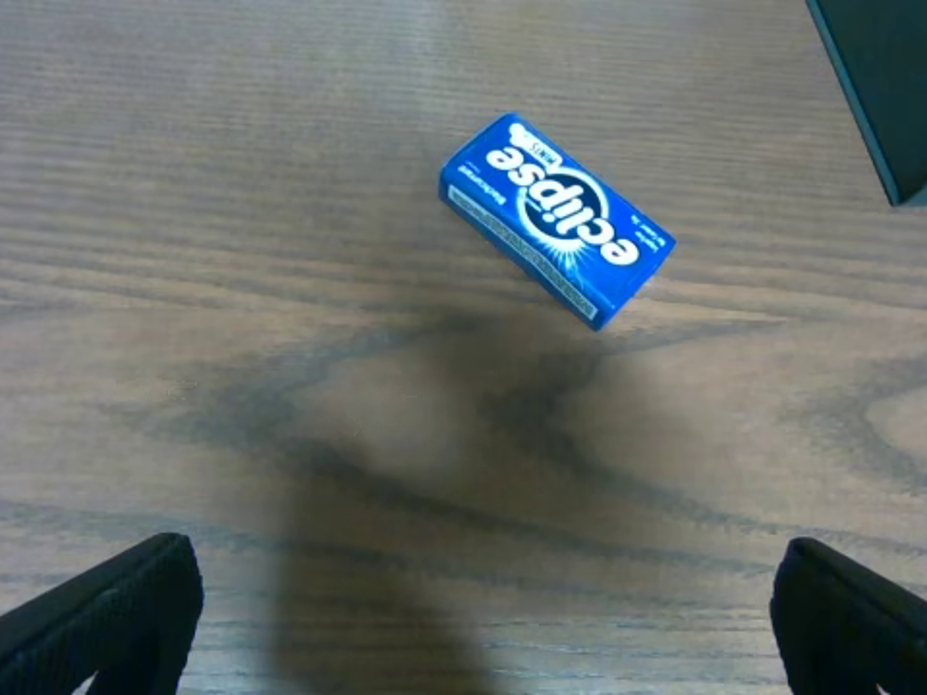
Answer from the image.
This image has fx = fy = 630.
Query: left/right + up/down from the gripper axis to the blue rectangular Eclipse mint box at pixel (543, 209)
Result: 2.1 cm right, 2.2 cm up
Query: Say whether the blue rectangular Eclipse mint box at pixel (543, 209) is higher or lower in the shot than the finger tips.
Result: higher
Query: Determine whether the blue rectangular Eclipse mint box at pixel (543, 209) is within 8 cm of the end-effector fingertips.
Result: no
